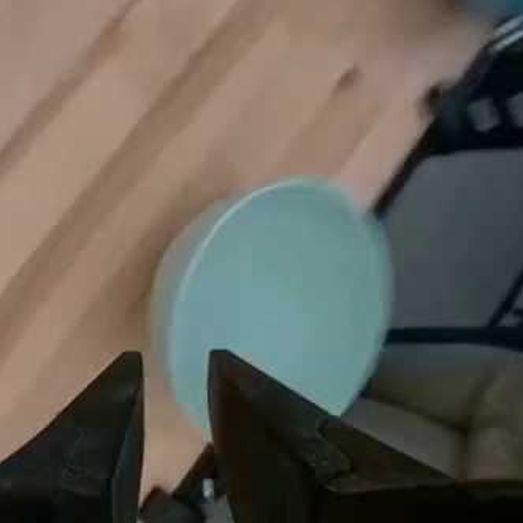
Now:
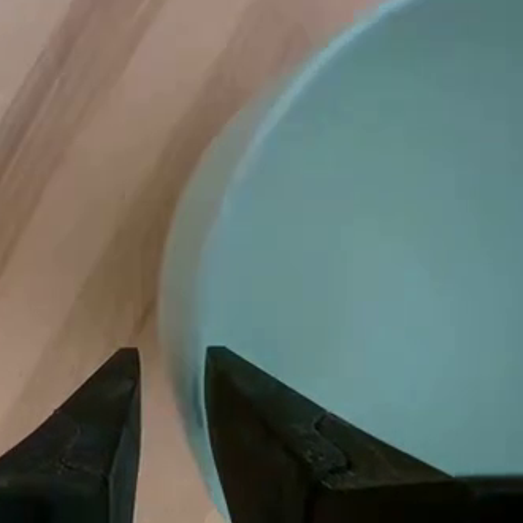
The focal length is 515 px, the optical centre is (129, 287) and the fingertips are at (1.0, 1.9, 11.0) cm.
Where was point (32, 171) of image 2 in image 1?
[82, 232]
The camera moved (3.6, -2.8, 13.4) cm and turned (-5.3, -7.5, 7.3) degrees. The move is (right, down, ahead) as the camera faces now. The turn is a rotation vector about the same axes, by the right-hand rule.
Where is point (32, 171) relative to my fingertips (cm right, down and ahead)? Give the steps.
In image 1: (82, 232)
Lens distortion: small
Without the rotation = (82, 232) rotated by (5.3, 7.5, -7.3) degrees = (140, 186)
Shift in x = 140 − 32 = 108 px
Pixels from centre = 140 − 129 = 11 px
Depth = (focal length × move right − pixels from centre × move ahead) / shift = (515 × 3.6 − 11 × 13.4) / 108 = (1854 − 147.4) / 108 = 1706.6 / 108 = 15.8 cm
Right of the camera = (x − centre x) × depth / focal length = (32 − 129) × 15.8 / 515 = -3.0 cm
Down from the camera = (y − centre y) × depth / focal length = (171 − 287) × 15.8 / 515 = -3.6 cm
Offset = (right, down, depth) − fingertips = (-3.0, -3.6, 15.8) − (1.0, 1.9, 11.0) = (-4.0, -5.5, 4.8) cm
Is that point where the fingertips would close? no
